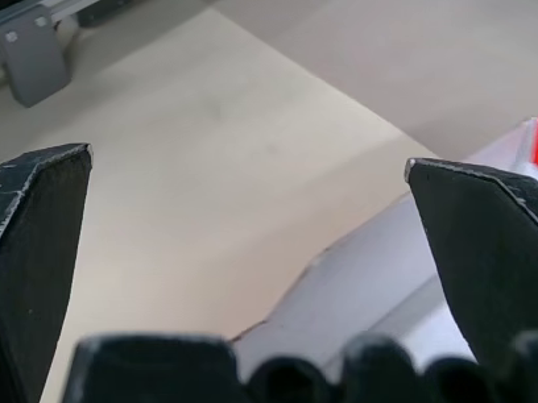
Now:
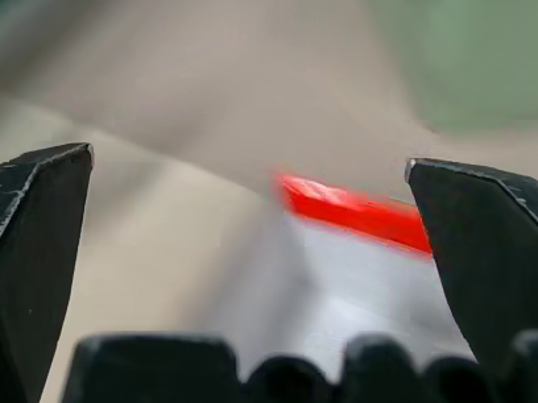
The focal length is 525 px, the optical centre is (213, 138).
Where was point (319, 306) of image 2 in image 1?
hidden
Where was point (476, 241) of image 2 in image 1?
on the gripper
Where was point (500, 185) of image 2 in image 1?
on the gripper
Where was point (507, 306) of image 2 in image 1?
on the gripper
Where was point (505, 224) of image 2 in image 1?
on the gripper
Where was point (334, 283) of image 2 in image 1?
hidden
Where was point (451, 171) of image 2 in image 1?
on the gripper
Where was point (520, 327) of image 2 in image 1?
on the gripper
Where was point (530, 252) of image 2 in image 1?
on the gripper
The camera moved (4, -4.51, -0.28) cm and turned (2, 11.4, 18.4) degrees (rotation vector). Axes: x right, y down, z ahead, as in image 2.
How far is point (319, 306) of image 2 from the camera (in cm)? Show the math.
In image 1: hidden, so can't triangulate
Depth by eye: about 26.0 cm
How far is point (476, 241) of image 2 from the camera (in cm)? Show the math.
In image 1: it moves with the camera, so can't triangulate
Depth by eye: about 8.2 cm
